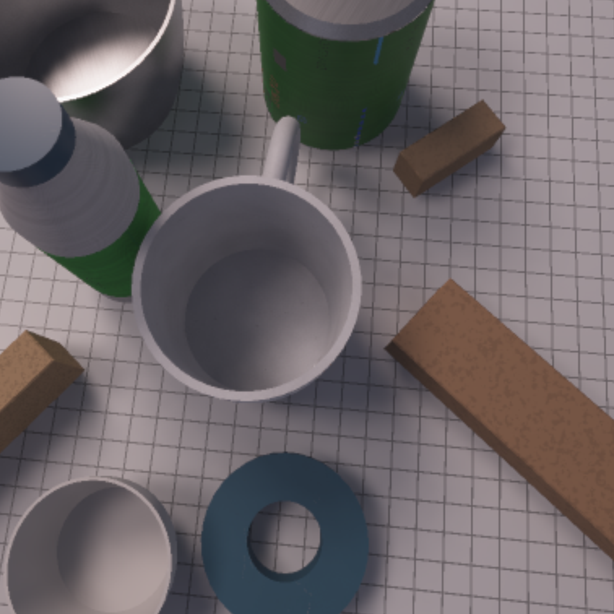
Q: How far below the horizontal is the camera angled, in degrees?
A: 80
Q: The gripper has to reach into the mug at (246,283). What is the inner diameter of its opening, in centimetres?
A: 7.8
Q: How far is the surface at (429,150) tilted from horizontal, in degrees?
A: 0
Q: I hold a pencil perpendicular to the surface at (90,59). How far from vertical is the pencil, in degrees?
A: 0
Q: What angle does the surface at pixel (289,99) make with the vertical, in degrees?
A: 0
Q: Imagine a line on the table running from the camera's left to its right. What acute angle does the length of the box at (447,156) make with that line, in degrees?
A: 34
